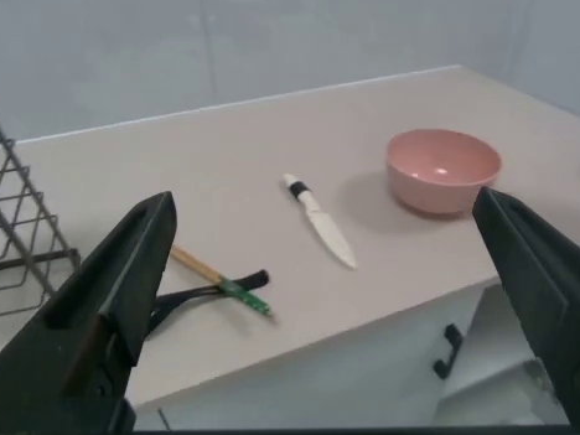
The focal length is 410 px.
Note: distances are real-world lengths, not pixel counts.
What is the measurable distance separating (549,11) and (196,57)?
88.2cm

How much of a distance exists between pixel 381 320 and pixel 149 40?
0.620 m

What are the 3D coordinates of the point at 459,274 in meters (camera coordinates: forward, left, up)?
(0.451, -0.191, -0.064)

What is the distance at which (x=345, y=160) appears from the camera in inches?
26.42

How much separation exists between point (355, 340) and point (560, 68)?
1151mm

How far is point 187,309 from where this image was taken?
1.382ft

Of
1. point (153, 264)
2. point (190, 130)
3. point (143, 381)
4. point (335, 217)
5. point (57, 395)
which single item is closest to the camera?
point (57, 395)

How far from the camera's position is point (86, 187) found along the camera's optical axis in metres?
0.627

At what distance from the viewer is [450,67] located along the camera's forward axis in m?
0.987

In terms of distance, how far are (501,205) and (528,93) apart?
4.123 feet

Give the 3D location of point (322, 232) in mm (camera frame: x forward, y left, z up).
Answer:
(505, -41, -18)

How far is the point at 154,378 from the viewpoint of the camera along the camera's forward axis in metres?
0.360

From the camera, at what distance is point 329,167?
656 mm

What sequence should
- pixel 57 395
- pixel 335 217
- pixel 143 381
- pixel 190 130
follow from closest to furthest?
pixel 57 395
pixel 143 381
pixel 335 217
pixel 190 130

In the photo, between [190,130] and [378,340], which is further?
[190,130]

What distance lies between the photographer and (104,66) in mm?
716

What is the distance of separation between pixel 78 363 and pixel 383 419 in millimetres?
658

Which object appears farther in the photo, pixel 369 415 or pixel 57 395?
pixel 369 415

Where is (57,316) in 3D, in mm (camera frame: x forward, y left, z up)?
(80, 46, -20)

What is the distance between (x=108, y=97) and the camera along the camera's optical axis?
2.452 ft

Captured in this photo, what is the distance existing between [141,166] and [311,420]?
1.541 ft

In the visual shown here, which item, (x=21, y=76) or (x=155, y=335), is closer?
(x=155, y=335)

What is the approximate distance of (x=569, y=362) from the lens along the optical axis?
0.263ft
